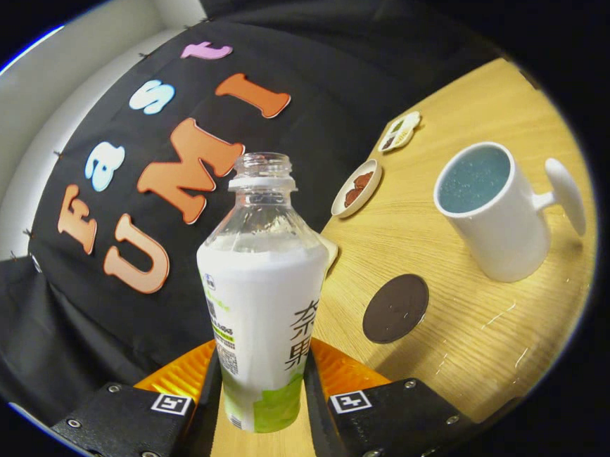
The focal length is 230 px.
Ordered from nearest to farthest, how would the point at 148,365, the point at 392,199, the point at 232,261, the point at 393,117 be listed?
the point at 232,261 < the point at 392,199 < the point at 148,365 < the point at 393,117

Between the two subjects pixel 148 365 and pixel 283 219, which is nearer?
pixel 283 219

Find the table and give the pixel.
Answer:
(483, 332)

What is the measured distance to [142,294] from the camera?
2.196 ft

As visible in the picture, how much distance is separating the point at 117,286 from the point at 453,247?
1019 millimetres

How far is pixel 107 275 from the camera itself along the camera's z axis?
2.119ft

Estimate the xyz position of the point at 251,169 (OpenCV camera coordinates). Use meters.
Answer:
(-0.022, -0.029, 0.095)

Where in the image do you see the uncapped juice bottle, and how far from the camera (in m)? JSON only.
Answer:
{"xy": [260, 297], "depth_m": 0.080}

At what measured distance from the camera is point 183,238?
691 mm

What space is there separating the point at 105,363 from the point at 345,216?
101.7cm

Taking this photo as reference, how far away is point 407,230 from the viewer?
0.338 m

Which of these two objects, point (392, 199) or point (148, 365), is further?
point (148, 365)

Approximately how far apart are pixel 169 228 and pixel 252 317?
0.742m

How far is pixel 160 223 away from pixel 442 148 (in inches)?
33.10

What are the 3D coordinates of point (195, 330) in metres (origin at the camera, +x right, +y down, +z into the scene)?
(-0.391, 0.438, 0.705)

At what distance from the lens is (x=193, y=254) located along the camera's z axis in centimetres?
70.0

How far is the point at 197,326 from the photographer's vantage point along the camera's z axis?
70.7cm

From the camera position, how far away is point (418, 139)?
1.603 ft

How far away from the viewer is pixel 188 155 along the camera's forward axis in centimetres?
67.9
